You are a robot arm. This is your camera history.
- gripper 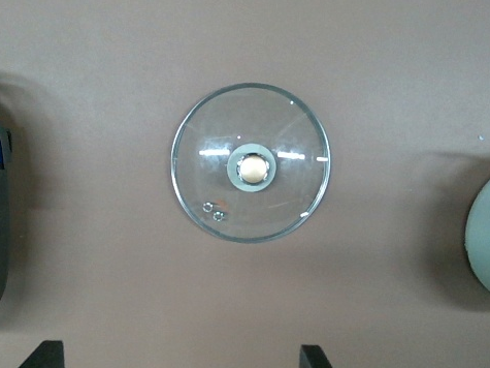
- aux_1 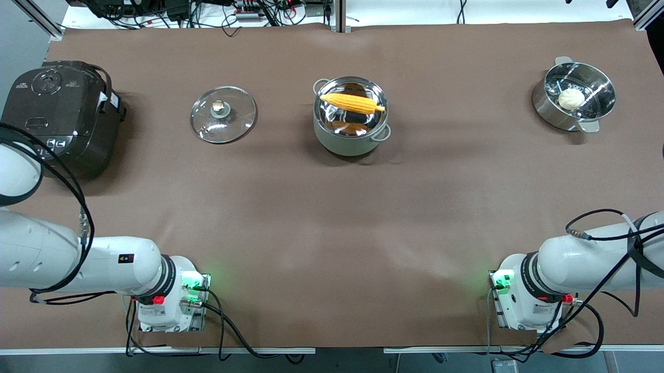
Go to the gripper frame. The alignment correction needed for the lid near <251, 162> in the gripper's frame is 7.1 centimeters right and 10.0 centimeters up.
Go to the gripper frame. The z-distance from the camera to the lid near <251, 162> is 56.0 centimeters.
